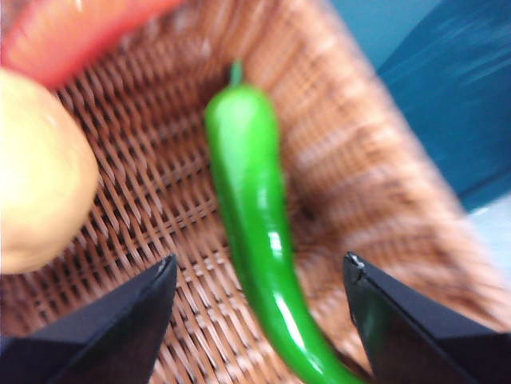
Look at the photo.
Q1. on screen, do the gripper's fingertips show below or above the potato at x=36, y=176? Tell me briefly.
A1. The gripper's fingertips appear below the potato at x=36, y=176 in the picture.

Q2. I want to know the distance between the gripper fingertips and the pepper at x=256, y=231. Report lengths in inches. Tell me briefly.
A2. The separation between the fingertips and the pepper at x=256, y=231 measures 0.6 inches.

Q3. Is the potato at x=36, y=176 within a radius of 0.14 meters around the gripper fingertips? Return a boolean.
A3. true

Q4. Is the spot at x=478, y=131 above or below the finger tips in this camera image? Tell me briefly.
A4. The spot at x=478, y=131 appears above the finger tips in the camera image.

